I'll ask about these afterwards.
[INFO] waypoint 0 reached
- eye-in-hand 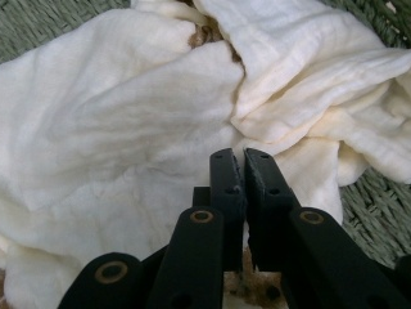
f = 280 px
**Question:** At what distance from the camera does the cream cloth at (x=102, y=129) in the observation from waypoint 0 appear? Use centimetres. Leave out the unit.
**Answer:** 9.5

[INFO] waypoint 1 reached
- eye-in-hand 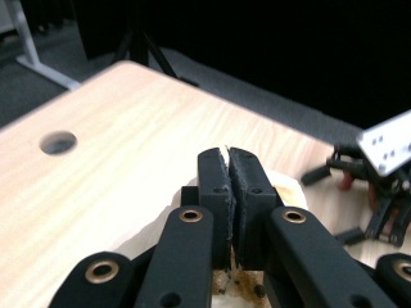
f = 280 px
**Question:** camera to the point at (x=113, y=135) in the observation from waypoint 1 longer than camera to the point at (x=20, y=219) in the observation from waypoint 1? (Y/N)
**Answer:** Y.

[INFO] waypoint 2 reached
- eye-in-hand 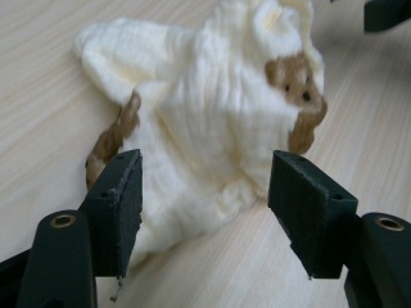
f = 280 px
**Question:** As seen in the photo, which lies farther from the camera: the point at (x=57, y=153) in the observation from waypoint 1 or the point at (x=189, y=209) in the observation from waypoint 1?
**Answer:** point at (x=57, y=153) in the observation from waypoint 1

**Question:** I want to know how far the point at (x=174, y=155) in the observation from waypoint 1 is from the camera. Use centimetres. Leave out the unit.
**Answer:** 41.5

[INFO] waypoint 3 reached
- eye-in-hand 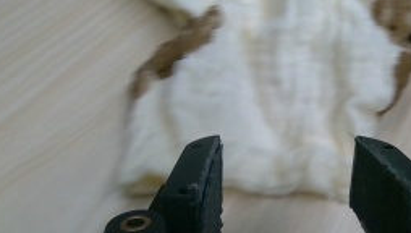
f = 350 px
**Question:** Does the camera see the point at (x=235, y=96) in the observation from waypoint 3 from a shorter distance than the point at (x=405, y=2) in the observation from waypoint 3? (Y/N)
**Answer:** Y.

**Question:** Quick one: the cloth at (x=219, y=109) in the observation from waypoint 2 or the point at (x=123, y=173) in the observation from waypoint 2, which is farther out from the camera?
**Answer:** cloth at (x=219, y=109) in the observation from waypoint 2

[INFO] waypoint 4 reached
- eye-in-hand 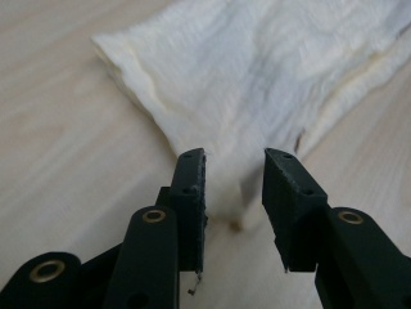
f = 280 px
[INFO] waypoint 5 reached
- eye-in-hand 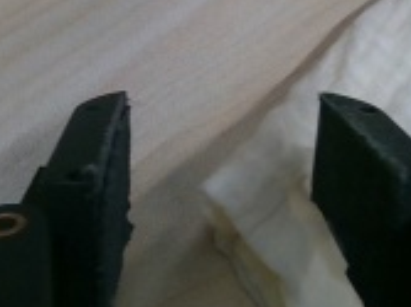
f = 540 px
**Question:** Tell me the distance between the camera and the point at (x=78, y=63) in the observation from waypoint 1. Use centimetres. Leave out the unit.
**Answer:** 175.1

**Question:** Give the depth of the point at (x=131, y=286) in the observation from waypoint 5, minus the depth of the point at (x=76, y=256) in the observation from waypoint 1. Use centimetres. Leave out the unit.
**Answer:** -18.0

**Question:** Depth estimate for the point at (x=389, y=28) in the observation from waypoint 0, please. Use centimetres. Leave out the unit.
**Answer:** 13.2

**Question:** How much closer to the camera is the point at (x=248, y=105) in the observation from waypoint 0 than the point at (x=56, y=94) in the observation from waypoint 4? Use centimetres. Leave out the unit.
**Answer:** 6.4

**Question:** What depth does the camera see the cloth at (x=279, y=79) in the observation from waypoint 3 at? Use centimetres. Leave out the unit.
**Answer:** 18.8

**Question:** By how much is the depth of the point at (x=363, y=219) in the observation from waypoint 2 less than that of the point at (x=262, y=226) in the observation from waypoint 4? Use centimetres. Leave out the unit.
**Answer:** 7.0

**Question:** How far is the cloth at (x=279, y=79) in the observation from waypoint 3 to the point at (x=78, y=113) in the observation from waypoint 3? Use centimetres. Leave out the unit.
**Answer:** 10.1

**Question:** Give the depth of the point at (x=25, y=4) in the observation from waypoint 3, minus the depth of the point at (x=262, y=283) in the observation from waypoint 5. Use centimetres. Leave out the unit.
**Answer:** 9.2

